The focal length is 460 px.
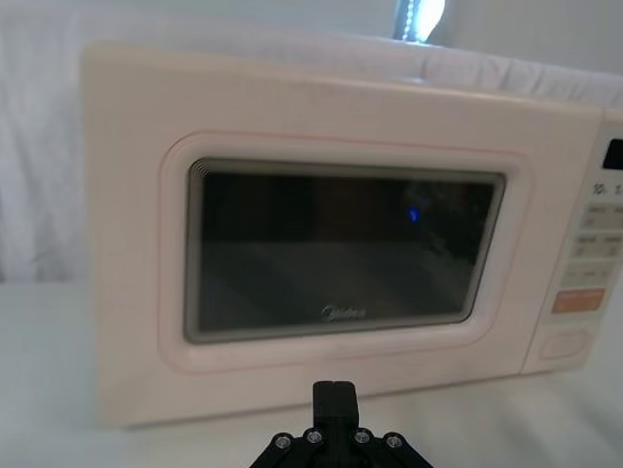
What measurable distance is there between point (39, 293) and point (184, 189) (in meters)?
0.331

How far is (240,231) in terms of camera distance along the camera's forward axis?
0.916 feet

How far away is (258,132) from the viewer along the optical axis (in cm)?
25.3

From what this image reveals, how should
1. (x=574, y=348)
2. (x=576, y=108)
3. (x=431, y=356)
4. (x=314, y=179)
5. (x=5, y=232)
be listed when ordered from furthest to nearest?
(x=5, y=232) → (x=574, y=348) → (x=431, y=356) → (x=576, y=108) → (x=314, y=179)

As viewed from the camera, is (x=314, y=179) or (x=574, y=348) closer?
(x=314, y=179)

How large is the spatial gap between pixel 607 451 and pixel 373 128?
31.0cm

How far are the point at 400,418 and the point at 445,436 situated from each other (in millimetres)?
35

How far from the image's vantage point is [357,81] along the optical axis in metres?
0.262

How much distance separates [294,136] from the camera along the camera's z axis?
260 millimetres

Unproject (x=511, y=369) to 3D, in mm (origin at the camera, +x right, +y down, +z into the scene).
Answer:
(180, 122, 409)

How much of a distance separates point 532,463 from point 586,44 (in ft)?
2.961

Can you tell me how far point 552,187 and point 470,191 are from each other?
0.071m

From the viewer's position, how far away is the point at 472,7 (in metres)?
0.851

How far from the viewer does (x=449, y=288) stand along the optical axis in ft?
1.166

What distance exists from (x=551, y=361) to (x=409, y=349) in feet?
0.526

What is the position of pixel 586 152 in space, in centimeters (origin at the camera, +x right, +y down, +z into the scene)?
(20.7, -6.1, 33.9)

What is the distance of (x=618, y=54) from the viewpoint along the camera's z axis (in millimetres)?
934

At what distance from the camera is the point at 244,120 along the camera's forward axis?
24.8 centimetres

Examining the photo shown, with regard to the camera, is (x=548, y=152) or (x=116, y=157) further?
(x=548, y=152)

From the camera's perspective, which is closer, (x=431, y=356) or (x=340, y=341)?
(x=340, y=341)

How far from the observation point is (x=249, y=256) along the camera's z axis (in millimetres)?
288

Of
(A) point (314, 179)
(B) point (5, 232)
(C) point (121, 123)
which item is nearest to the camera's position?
(C) point (121, 123)

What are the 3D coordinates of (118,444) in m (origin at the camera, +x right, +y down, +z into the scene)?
(-0.131, 0.143, 0.305)
